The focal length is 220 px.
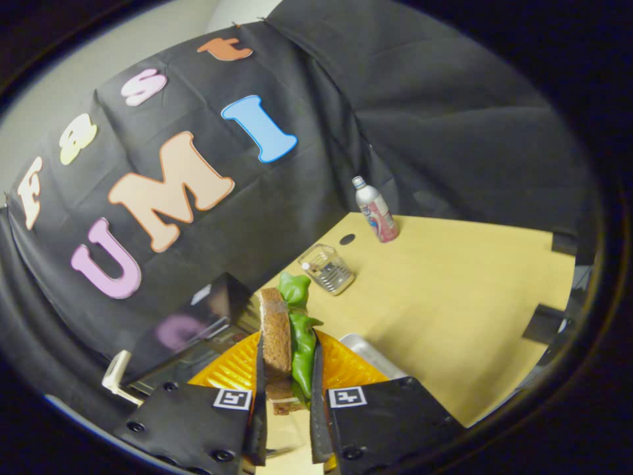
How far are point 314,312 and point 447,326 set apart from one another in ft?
0.915

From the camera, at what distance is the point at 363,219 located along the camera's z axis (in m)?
0.722

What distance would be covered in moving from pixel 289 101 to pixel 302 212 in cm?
51.1

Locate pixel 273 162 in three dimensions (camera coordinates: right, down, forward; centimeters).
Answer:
(-14.2, -29.9, 69.8)

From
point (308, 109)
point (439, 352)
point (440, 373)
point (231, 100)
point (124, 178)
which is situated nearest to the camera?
point (440, 373)

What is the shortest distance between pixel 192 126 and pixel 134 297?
73.2cm

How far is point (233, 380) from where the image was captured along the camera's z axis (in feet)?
0.226

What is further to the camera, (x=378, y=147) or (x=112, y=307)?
(x=378, y=147)

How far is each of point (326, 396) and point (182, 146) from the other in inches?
30.63

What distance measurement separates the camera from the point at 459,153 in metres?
0.594

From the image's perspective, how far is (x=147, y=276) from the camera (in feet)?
1.839

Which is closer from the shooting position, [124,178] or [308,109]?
[124,178]

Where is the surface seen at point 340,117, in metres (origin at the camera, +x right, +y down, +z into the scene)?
(0.118, -0.576, 0.777)

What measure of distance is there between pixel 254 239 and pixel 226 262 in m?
0.130

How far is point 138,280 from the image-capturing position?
54.4 cm

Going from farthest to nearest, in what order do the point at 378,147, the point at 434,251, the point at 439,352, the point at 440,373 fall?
the point at 378,147, the point at 434,251, the point at 439,352, the point at 440,373

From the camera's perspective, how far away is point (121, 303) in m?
0.514

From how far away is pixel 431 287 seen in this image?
34.4cm

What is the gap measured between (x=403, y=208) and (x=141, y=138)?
119.2 centimetres

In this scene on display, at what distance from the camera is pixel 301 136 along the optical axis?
28.41 inches

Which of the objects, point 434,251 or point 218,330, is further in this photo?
point 434,251

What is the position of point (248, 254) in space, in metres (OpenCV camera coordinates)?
(-0.231, 0.066, 0.713)

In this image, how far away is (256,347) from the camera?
4.13 inches
